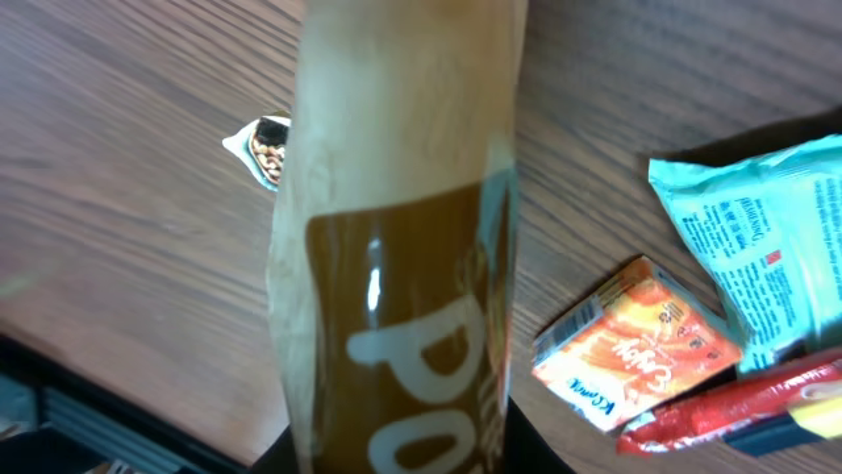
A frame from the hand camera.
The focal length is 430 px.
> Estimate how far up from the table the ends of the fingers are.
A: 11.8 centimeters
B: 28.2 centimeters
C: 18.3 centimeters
A
